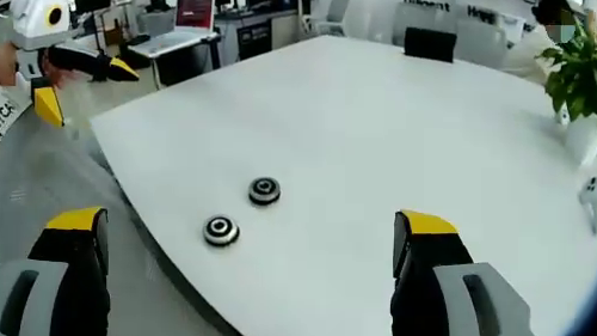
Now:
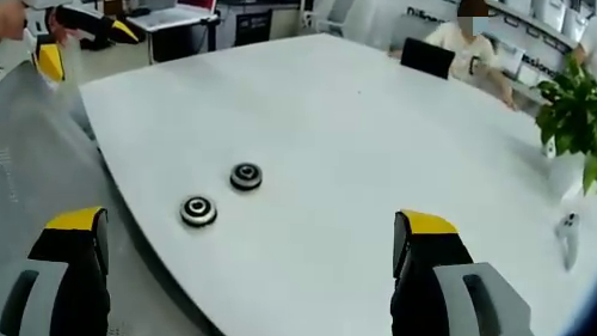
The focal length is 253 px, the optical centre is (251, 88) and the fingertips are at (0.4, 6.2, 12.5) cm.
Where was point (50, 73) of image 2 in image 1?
[50, 118]
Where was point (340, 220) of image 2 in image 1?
[360, 223]
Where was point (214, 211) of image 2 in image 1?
[236, 229]
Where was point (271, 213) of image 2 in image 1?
[291, 225]
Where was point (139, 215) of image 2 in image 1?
[162, 241]
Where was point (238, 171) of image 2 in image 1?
[255, 186]
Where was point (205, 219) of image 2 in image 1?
[228, 238]
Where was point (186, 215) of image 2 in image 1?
[209, 236]
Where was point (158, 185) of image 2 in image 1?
[179, 210]
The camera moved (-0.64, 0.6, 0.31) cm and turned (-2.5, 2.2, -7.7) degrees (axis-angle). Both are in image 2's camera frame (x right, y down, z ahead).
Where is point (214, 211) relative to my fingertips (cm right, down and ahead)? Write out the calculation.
In image 1: (236, 229)
Lens distortion: too large to triangulate
Depth by eye ~ 26.1 cm
Right of the camera ~ -4.2 cm
Down from the camera ~ 14.0 cm
From the fingertips = (right, down, depth) - fingertips = (-4.2, 14.0, 26.1) - (0.4, 6.2, 12.5) = (-4.6, 7.8, 13.6) cm
Is that point where the fingertips would close? no
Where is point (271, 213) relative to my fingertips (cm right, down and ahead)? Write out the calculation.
In image 1: (291, 225)
Lens distortion: too large to triangulate
Depth by eye ~ 28.0 cm
Right of the camera ~ 2.5 cm
Down from the camera ~ 15.2 cm
From the fingertips = (right, down, depth) - fingertips = (2.5, 15.2, 28.0) - (0.4, 6.2, 12.5) = (2.1, 9.0, 15.5) cm
Is that point where the fingertips would close? no
